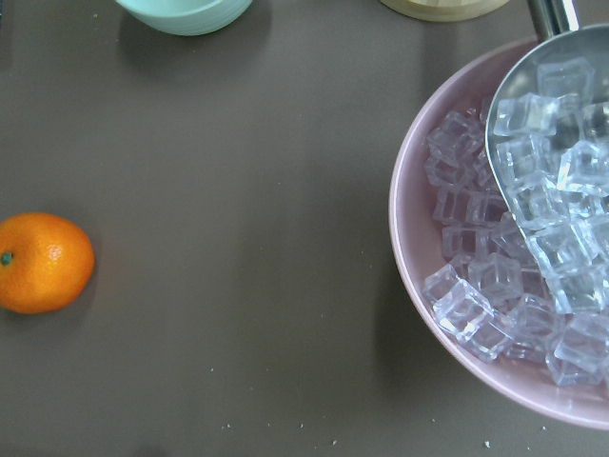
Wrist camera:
- i need the depth for pixel (596, 345)
Reply in plain English.
- The distance from the camera to pixel (596, 345) is 0.220 m.
- What's the depth of pixel (459, 56) in this frame? Reply in plain English.
- The camera is separated from pixel (459, 56) by 0.347 m.
- Give the depth of pixel (92, 210) relative to the camera. Reply in plain English.
- The camera sees pixel (92, 210) at a depth of 0.357 m.
- Between pixel (293, 183) and pixel (519, 350), which is at greater depth? Reply in plain English.
- Of pixel (293, 183) and pixel (519, 350), the one with the larger depth is pixel (293, 183).
- What distance separates pixel (459, 56) from pixel (92, 210)? Reply in plain English.
- Measured in 3D, the distance from pixel (459, 56) to pixel (92, 210) is 0.318 m.
- Find the distance between pixel (273, 241) and the camera. Reply in plain English.
- From the lens, pixel (273, 241) is about 0.333 m away.
